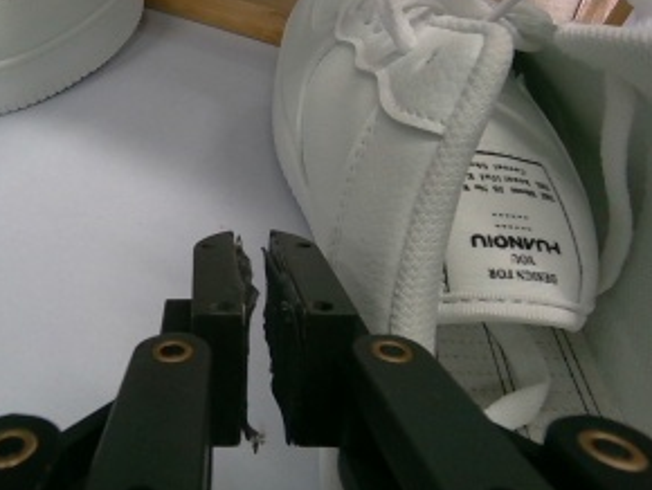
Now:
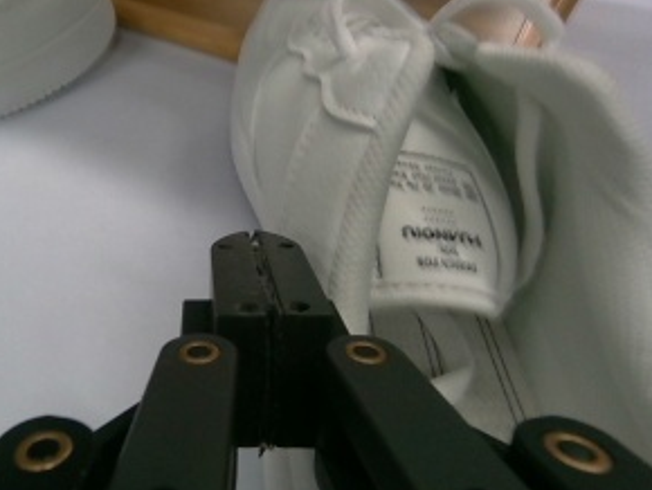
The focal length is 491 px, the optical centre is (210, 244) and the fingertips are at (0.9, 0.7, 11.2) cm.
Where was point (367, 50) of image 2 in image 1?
[431, 44]
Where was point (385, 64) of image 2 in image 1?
[454, 61]
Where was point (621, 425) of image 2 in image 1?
out of view
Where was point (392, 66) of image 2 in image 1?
[463, 64]
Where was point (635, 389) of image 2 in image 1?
out of view
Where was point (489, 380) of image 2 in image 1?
[567, 396]
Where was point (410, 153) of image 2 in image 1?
[477, 152]
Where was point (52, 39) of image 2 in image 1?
[82, 21]
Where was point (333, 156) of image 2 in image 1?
[394, 163]
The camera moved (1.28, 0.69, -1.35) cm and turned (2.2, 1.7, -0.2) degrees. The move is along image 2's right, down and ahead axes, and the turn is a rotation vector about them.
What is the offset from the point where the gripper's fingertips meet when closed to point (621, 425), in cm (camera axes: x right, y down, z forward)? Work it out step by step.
Match in image 1: out of view, so can't triangulate
Depth by eye ≈ 11.1 cm
Right of the camera ≈ 9.4 cm
Down from the camera ≈ 4.2 cm
From the fingertips = (right, down, depth) − fingertips = (9.4, 4.2, 11.1) − (0.9, 0.7, 11.2) = (8.5, 3.5, -0.1) cm
Between the fingers? no
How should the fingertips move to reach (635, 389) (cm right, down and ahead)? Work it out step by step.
Match in image 1: out of view, so can't triangulate
Depth by eye ≈ 10.5 cm
Right of the camera = (x − centre x) × depth ÷ focal length = (635 − 210) × 10.5 ÷ 491 = 9.1 cm
Down from the camera = (y − centre y) × depth ÷ focal length = (389 − 244) × 10.5 ÷ 491 = 3.1 cm
From the fingertips = (right, down, depth) − fingertips = (9.1, 3.1, 10.5) − (0.9, 0.7, 11.2) = (8.2, 2.4, -0.7) cm
Between the fingers? no
